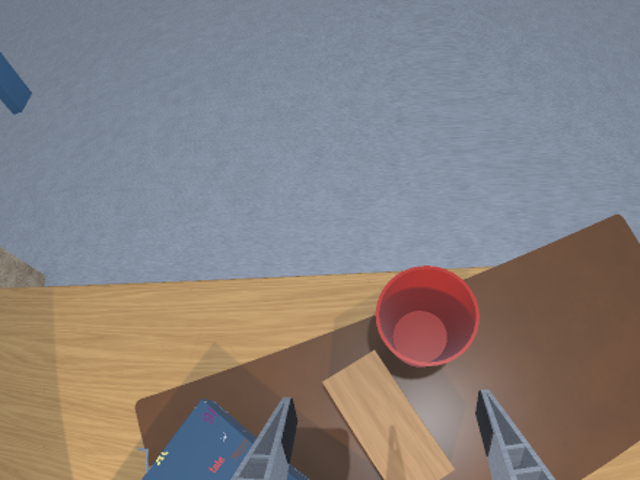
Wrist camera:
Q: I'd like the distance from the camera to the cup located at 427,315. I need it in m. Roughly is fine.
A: Around 0.41 meters.
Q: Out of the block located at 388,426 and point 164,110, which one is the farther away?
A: Point 164,110.
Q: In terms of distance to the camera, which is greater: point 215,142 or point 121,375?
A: Point 215,142.
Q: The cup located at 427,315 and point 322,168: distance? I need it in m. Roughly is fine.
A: Around 1.03 meters.
